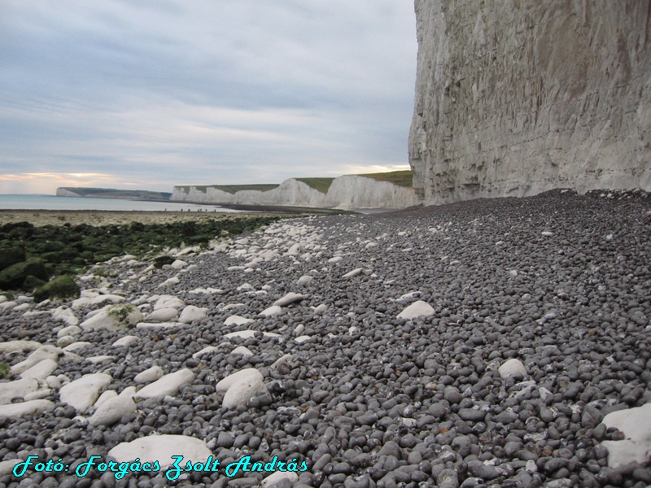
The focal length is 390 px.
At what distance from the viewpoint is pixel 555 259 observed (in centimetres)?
501

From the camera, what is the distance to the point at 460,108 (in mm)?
23109

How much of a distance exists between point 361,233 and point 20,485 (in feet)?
32.7

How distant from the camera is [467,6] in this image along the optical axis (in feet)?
66.3

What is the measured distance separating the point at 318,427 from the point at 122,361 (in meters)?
2.22

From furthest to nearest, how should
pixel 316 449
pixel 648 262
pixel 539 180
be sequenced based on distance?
pixel 539 180 → pixel 648 262 → pixel 316 449

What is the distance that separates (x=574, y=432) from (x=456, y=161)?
24.1 m

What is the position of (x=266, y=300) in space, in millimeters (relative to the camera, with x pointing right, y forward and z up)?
(-816, 5383, -782)

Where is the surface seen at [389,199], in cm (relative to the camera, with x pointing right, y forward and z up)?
(1025, 6250, 712)

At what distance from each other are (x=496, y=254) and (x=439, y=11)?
83.7 feet

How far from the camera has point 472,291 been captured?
4.45m

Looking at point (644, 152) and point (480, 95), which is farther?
point (480, 95)

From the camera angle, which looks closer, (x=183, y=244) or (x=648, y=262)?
(x=648, y=262)

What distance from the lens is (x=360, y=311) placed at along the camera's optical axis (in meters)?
4.44

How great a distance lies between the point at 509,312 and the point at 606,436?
182cm

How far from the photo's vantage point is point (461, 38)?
21.3 meters

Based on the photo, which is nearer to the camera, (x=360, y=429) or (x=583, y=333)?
(x=360, y=429)

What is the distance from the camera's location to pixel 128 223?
24.1 m

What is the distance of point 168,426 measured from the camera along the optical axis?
254cm

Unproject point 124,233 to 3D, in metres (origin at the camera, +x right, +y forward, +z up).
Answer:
(-8.68, 16.78, 0.47)

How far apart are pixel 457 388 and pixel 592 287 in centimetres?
225

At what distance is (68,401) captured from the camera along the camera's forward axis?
2914 millimetres

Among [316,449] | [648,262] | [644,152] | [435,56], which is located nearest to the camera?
[316,449]
